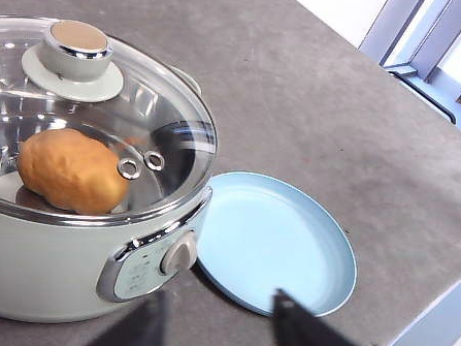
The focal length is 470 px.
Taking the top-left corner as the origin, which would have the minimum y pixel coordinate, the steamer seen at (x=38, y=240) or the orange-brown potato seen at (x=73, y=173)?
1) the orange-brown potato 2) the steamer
1)
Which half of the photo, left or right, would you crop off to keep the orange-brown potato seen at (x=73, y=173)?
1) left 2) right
2)
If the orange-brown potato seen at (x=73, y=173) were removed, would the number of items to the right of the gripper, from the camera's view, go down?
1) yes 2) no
2)
